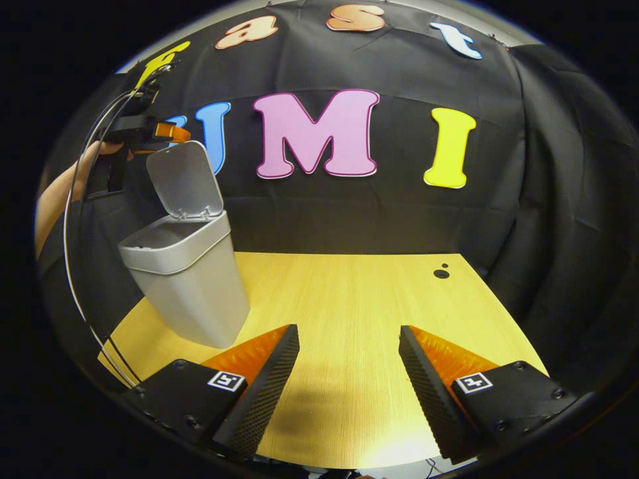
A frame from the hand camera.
1. Which object has the greater depth, the grey bin near 194,286 or the wooden table near 367,299?
1: the wooden table 2: the grey bin
1
2. Give the depth of the surface at 494,159 relative to the camera.
1: 940mm 2: 493mm
2
3. Camera distance of the surface at 178,162?
1: 362mm 2: 609mm
1
4. camera to the surface at 253,145 distance pls
1: 1514mm 2: 918mm 3: 2498mm 4: 557mm
4
5. From the camera, how far is the surface at 345,130?
1: 257mm 2: 513mm
2
6. Which one is less deep in the scene, the surface at 444,309 or the surface at 307,278?
1: the surface at 444,309 2: the surface at 307,278
1
